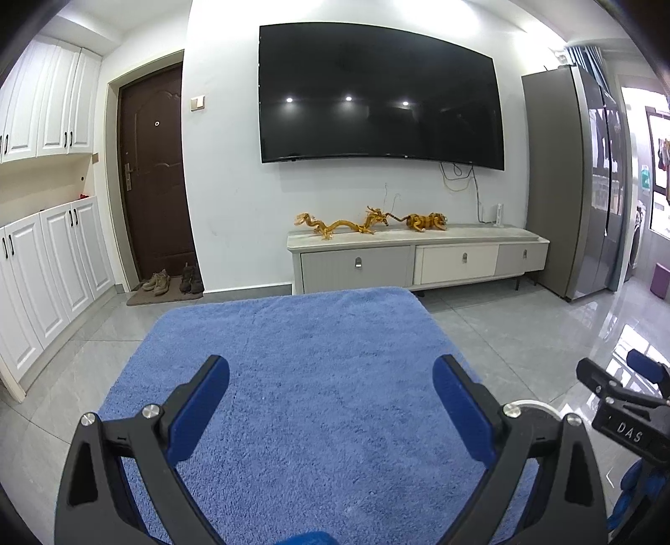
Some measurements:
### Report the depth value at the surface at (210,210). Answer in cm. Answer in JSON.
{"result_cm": 132.7}

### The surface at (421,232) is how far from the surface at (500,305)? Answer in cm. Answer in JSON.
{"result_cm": 70.8}

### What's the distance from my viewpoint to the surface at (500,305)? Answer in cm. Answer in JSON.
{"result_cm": 136.6}

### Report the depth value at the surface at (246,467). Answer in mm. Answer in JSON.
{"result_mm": 215}

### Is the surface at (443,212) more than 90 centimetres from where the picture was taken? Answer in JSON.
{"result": true}

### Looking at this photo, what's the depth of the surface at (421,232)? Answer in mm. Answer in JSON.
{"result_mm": 1352}

